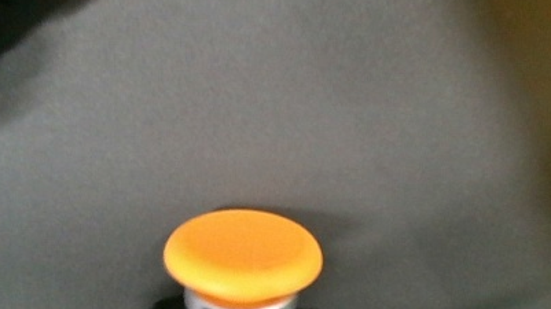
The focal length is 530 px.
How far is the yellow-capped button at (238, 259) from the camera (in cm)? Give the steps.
True size ≈ 4.0 cm
Edge pixels: (164, 259), (323, 259)
Apparent size = 323 − 164 = 159 px
Distance = focal length × true size ÷ apparent size = 530 × 4.0 ÷ 159 = 13.3 cm
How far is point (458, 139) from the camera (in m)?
0.147
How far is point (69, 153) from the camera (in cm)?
14.5
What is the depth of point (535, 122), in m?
0.146
